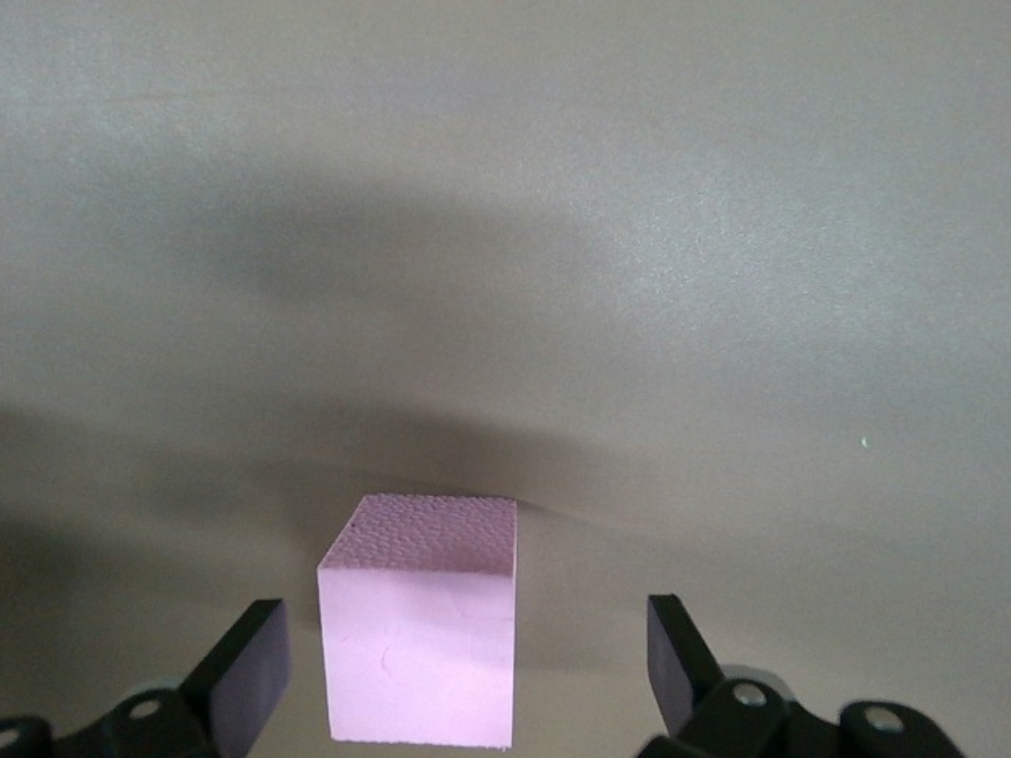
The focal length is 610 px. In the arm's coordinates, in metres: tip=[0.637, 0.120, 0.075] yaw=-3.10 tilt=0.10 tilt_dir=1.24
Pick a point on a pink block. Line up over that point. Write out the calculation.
Pink block: pixel (419, 569)
Where the gripper would land: (477, 552)
Error right in the image ~ -0.017 m
Error up in the image ~ -0.001 m
Image right, in the arm's axes = (cos(yaw), sin(yaw)) = (cos(-3.10), sin(-3.10)) = (-0.999, -0.042)
Image up, in the arm's axes = (-sin(yaw), cos(yaw)) = (0.042, -0.999)
Move = error right * image right + error up * image up = -0.017 * (-0.999, -0.042) + (-0.001) * (0.042, -0.999) = (0.017, 0.002) m
New position = tip + move = (0.637, 0.120) + (0.017, 0.002) = (0.654, 0.122) m
Length of the move = sqrt(0.017**2 + 0.002**2) = 0.017 m
Lined up before the move (within 0.02 m)? 0.017 < 0.02, so yes
